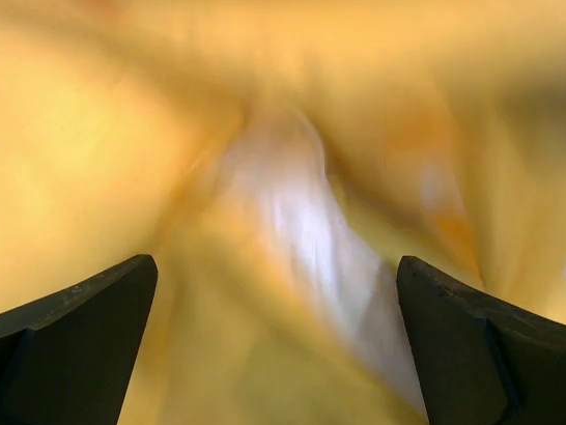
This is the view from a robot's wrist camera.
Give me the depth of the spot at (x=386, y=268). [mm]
149
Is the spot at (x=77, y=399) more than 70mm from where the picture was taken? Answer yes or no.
yes
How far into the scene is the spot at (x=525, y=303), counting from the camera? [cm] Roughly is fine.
14
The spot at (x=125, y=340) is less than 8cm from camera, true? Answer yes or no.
no
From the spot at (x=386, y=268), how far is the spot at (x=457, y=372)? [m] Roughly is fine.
0.06
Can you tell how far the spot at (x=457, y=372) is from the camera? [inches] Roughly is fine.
4
